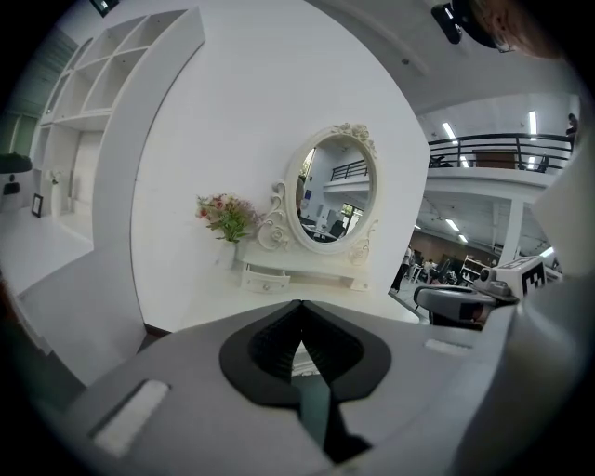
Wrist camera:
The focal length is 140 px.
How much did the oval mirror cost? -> Can't tell from the photo
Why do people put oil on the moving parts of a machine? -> Oil reduces friction, so the parts move smoothly and wear out more slowly.
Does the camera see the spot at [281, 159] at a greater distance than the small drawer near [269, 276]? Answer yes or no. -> yes
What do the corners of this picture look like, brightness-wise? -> Dark, nearly black
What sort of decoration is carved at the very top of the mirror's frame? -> Flower-like carvings
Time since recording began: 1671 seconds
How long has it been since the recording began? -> 1671 seconds
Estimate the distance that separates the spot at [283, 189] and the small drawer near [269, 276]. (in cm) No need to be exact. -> 36 cm
